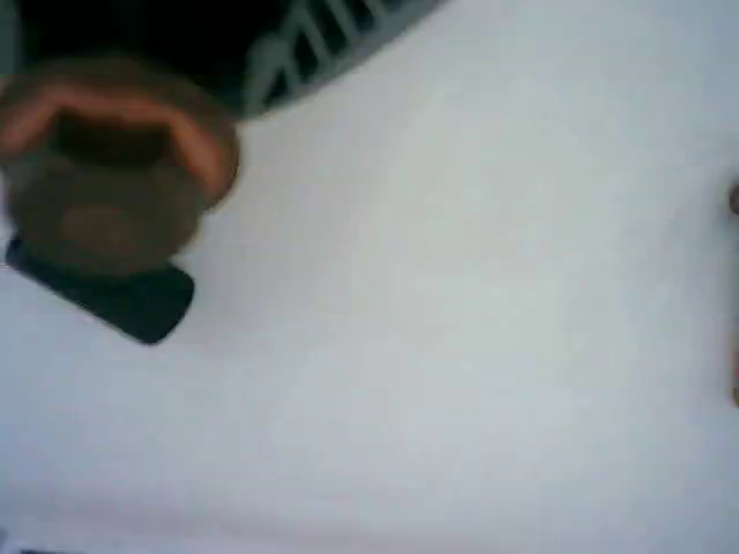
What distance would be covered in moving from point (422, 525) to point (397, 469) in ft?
0.076

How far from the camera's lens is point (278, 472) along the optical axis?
22.4 cm

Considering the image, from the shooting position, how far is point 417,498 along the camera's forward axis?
210mm

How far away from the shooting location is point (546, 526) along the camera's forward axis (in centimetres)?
19.8

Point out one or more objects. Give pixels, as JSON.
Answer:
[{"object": "sleeve", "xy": [124, 301]}]

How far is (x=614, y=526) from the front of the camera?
0.195 meters

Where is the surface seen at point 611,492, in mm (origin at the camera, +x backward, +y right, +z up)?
(-201, 88, -83)

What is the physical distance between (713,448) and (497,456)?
0.083 m

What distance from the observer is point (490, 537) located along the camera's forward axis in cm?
19.8

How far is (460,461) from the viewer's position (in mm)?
214

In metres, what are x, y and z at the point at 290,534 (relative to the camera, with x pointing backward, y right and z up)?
(-0.210, -0.037, -0.103)

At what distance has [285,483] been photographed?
0.725 ft

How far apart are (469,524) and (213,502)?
0.351ft

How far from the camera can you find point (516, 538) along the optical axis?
7.75 inches

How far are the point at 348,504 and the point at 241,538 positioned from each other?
4.5cm
